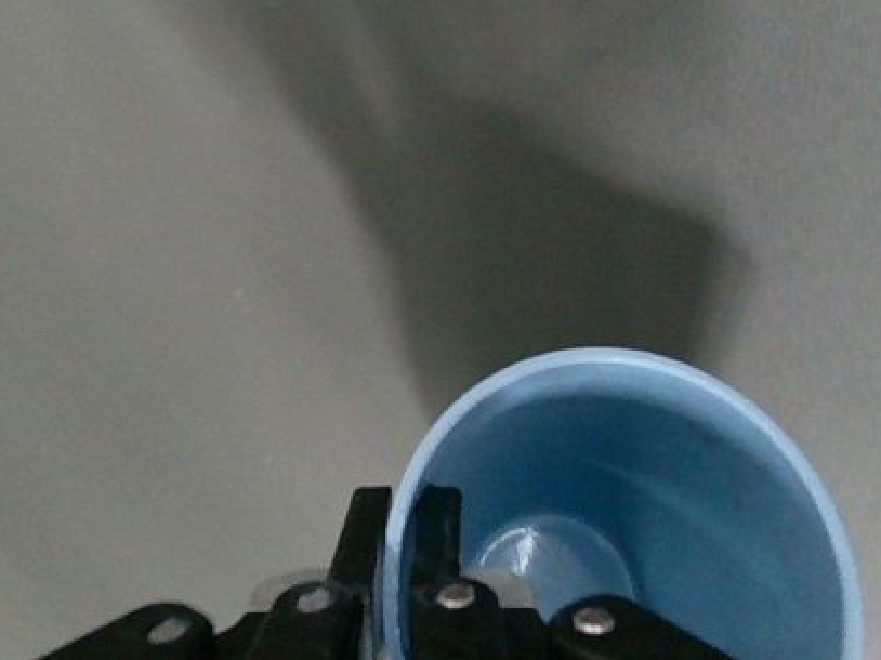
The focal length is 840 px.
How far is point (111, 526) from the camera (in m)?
0.373
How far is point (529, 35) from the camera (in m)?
0.165
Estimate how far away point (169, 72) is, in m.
0.207
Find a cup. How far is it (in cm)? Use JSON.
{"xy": [615, 472], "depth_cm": 19.0}
